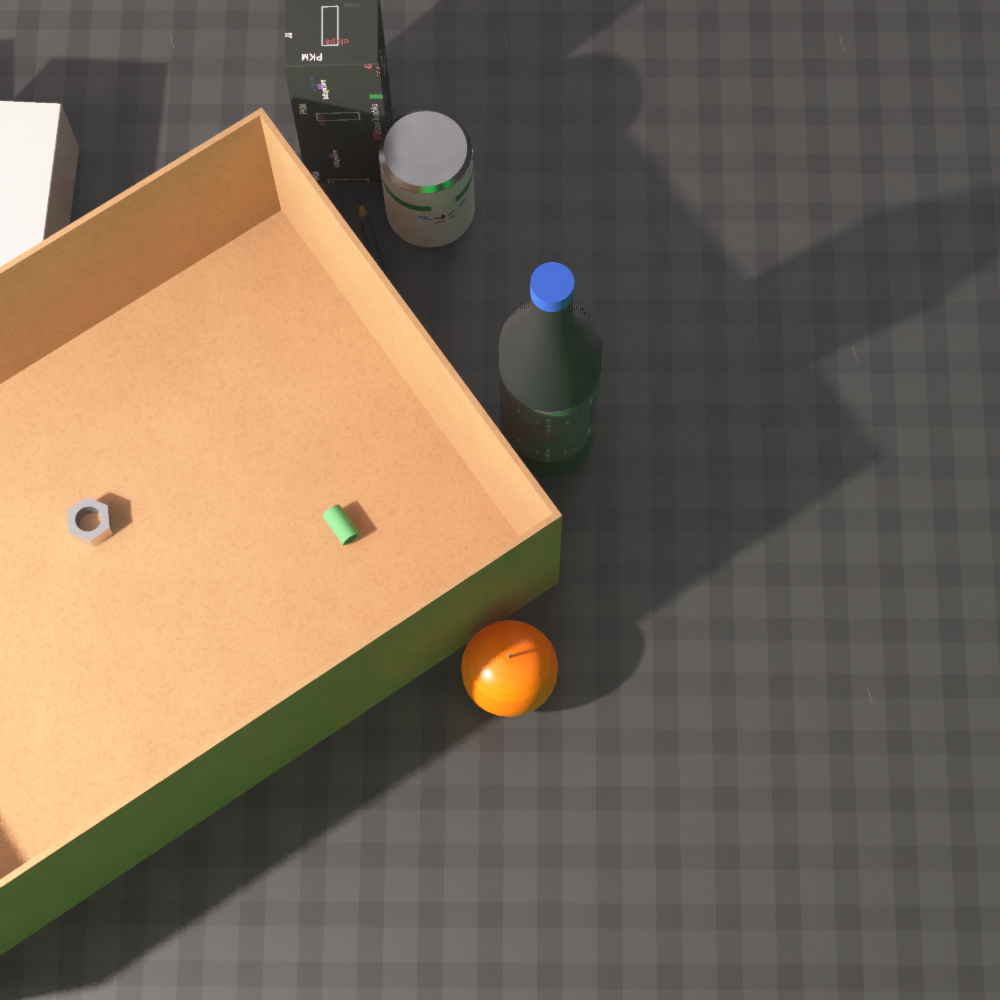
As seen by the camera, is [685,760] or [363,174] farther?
[363,174]

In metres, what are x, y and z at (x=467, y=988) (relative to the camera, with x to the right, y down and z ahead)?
(-0.024, 0.365, 1.749)

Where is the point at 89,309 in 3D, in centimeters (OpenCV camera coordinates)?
(-33.1, -15.4, 188.9)

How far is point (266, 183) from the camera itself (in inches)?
74.56

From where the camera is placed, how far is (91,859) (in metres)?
1.690

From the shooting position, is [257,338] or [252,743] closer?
[252,743]

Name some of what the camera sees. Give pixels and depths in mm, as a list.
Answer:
- can [427, 177]: 1840 mm
- cap [341, 524]: 1846 mm

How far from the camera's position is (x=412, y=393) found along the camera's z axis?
6.225 ft

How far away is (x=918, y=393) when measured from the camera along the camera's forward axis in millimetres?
1896

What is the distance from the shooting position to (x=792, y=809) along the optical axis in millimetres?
1790

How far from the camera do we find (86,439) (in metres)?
1.888

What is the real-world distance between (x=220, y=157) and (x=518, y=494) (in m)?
0.351

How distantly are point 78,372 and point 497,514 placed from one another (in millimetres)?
362

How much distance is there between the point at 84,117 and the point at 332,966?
0.746 m

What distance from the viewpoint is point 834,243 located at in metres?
1.939

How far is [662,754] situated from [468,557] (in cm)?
21.8

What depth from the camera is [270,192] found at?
191.1 centimetres

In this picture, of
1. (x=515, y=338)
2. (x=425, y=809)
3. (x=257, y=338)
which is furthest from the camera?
(x=257, y=338)
